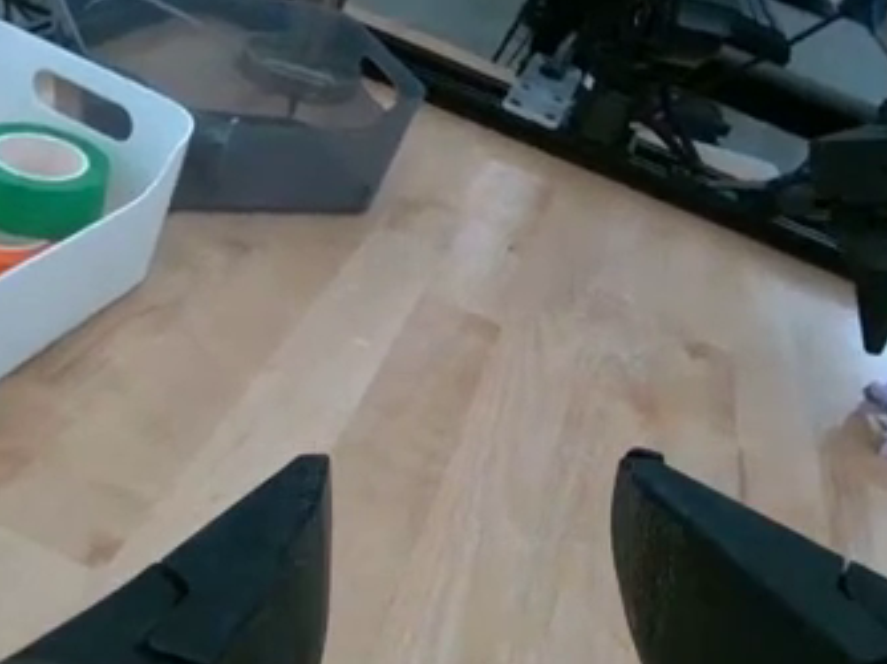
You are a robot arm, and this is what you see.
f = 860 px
1. Must the end effector translate rightward to align with the grey bin at pixel 288,147? Write 1 for yes and 0 for no.
0
2. how far ahead of the gripper tips is the grey bin at pixel 288,147 along its axis
(Unit: centimetres)
37.9
